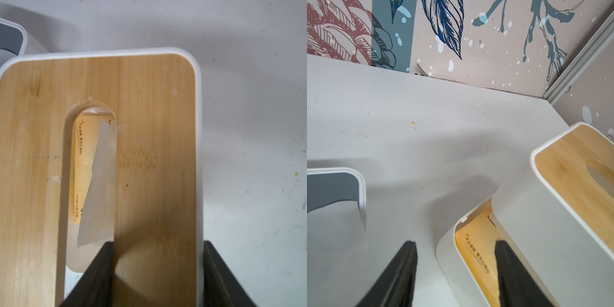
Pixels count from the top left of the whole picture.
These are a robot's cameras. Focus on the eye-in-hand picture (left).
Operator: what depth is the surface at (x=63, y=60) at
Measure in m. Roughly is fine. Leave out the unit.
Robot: 0.10
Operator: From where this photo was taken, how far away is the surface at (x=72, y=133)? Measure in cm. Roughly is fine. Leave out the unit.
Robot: 10
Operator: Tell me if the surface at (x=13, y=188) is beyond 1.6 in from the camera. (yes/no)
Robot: Yes.
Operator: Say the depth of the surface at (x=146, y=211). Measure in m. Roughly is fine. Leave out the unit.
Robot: 0.09
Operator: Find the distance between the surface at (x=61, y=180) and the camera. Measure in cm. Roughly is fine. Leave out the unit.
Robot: 10
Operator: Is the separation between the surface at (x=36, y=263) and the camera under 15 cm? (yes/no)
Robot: Yes.
